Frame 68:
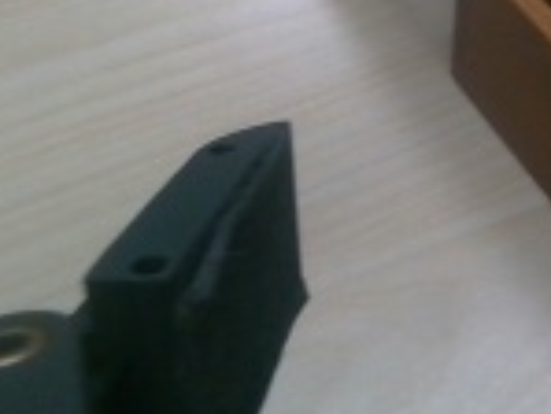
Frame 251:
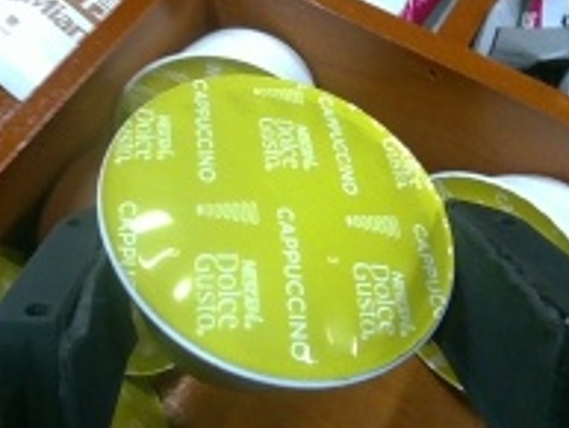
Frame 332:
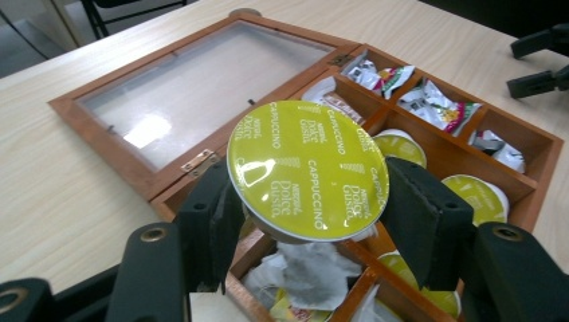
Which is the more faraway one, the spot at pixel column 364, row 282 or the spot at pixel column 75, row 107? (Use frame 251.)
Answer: spot at pixel column 75, row 107
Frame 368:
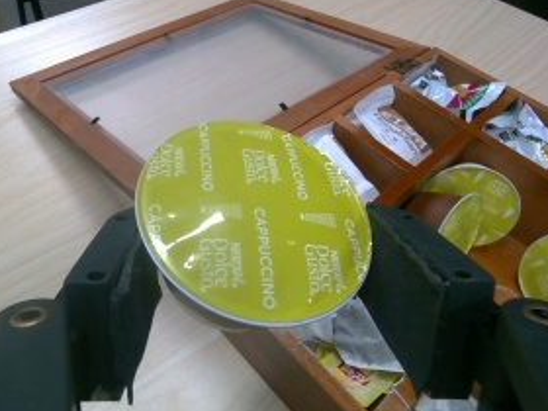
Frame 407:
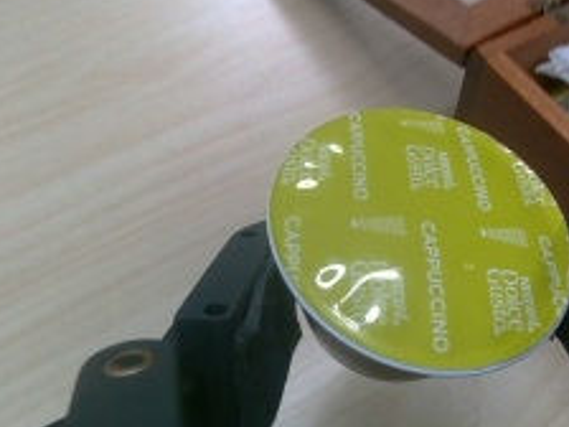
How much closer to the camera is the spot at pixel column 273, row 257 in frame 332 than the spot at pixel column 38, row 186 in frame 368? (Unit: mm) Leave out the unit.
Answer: 79
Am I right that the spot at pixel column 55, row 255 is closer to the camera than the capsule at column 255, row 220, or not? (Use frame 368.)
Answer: no
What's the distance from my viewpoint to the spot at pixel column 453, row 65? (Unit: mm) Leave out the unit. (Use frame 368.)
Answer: 335
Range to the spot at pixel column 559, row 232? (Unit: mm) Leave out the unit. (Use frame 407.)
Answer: 85
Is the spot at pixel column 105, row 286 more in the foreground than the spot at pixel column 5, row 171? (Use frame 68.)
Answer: yes
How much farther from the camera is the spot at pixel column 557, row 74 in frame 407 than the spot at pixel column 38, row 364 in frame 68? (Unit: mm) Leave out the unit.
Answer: 90
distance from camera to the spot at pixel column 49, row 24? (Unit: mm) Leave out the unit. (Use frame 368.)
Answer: 375
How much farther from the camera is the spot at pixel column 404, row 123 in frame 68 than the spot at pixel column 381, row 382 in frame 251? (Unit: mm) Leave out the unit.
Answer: 74
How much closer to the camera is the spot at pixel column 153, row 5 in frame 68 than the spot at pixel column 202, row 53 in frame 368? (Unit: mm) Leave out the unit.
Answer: 94
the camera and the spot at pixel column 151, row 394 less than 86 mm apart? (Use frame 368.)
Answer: no
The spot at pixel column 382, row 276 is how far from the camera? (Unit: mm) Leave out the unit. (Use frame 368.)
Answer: 93
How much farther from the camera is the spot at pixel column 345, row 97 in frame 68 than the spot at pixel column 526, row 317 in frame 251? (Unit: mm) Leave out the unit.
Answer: 163
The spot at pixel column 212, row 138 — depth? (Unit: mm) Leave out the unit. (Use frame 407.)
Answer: 213
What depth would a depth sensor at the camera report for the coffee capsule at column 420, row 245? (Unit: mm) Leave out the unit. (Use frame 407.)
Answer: 84
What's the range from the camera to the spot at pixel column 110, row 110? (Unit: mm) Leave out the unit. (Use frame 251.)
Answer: 143
